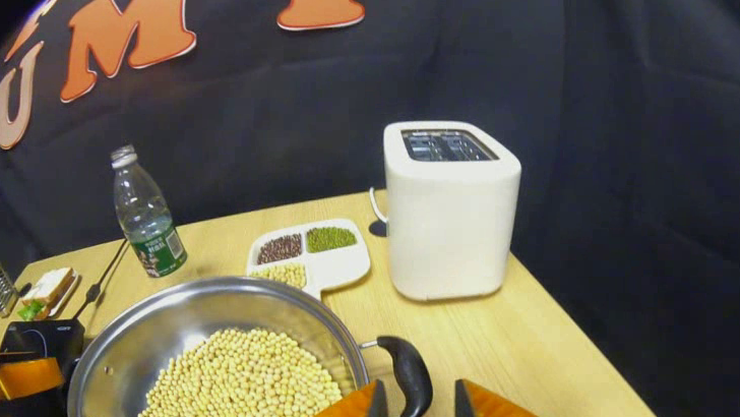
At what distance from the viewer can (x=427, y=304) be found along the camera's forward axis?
0.986ft

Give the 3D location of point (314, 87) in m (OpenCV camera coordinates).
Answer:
(-0.109, -0.256, 0.568)

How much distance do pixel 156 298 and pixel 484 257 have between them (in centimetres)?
30.6

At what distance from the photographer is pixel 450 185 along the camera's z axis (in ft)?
0.804

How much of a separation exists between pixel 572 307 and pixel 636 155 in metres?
0.408

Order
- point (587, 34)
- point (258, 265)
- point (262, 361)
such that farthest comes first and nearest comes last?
1. point (587, 34)
2. point (258, 265)
3. point (262, 361)

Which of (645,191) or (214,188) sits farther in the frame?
(214,188)

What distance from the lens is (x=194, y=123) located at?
540 mm

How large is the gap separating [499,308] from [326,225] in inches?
10.78

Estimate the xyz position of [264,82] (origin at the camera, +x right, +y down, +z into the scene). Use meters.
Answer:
(-0.200, -0.266, 0.544)

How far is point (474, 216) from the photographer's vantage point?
253 mm

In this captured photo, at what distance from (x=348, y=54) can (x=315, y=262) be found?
0.437m

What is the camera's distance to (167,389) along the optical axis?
20.0 centimetres

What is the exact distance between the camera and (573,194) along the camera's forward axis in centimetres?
56.7

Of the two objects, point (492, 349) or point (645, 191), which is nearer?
point (492, 349)

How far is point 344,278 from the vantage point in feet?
1.130

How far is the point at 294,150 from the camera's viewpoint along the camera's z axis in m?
0.609
